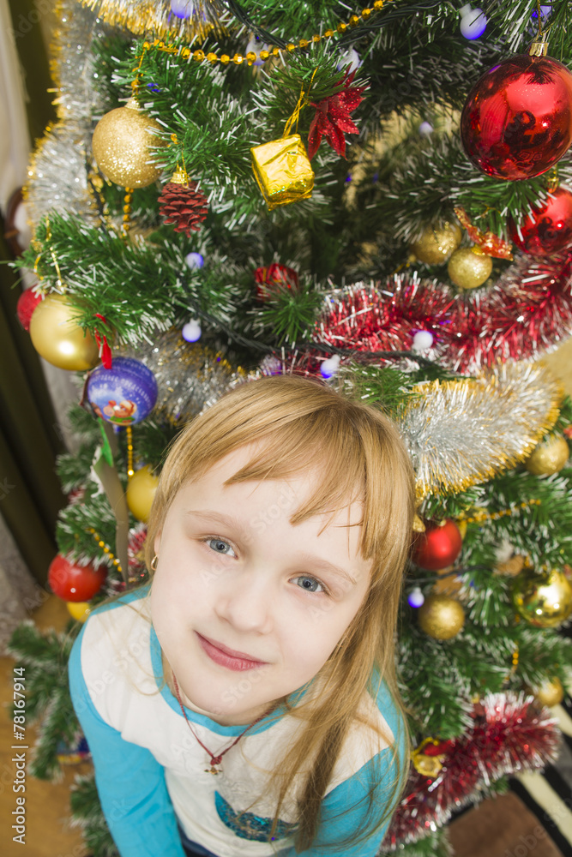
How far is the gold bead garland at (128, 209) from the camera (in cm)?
63.6
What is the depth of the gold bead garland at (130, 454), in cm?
76.3
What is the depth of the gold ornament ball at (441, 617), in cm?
80.2
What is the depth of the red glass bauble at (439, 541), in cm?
69.4
